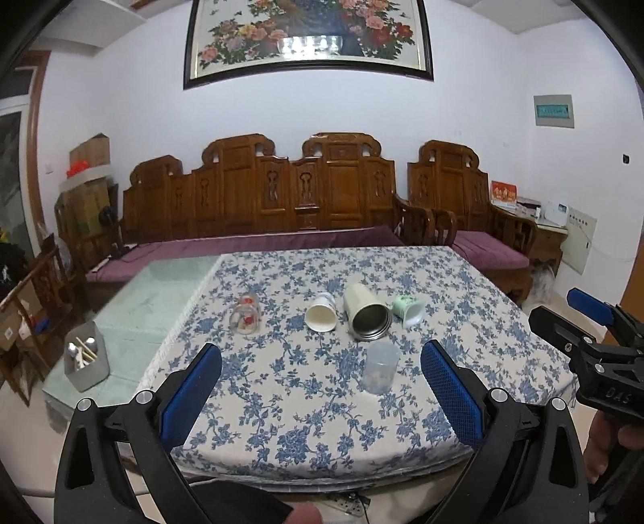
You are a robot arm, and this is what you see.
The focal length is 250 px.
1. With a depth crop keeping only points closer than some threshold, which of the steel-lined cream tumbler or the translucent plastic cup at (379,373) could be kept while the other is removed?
The translucent plastic cup
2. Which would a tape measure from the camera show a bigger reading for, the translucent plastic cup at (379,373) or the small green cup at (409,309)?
The small green cup
